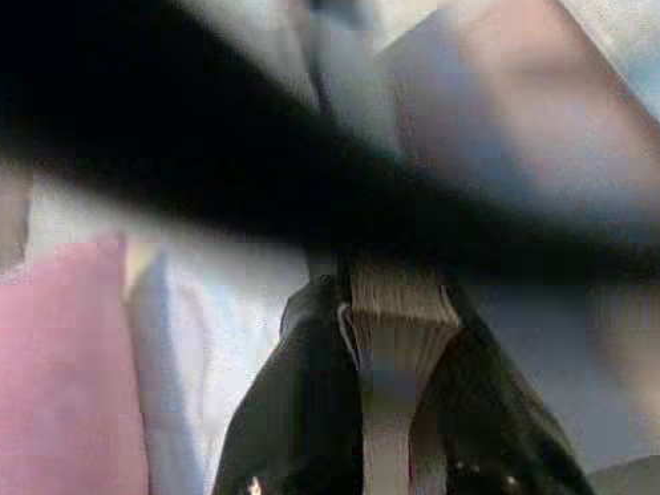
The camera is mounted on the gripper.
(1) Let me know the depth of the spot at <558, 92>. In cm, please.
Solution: 19.9 cm
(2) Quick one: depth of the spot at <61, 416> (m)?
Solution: 0.230 m
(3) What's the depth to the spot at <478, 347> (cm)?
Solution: 7.2 cm
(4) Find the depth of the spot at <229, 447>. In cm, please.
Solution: 6.7 cm
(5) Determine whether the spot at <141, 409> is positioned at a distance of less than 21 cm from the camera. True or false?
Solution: false
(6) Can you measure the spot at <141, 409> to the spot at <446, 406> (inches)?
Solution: 10.9 in
